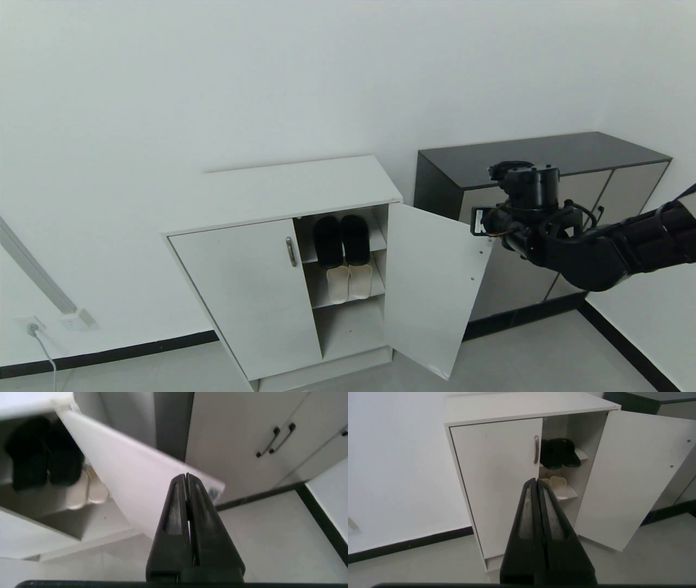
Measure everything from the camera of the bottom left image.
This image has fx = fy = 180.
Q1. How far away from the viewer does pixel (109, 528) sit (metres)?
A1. about 0.914 m

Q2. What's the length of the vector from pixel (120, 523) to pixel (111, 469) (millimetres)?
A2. about 621 mm

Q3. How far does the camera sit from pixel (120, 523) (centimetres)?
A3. about 92.6 cm

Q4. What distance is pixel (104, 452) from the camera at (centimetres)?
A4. about 30.8 cm

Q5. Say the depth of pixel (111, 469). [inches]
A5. about 14.3 in

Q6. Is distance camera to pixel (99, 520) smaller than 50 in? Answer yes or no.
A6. yes

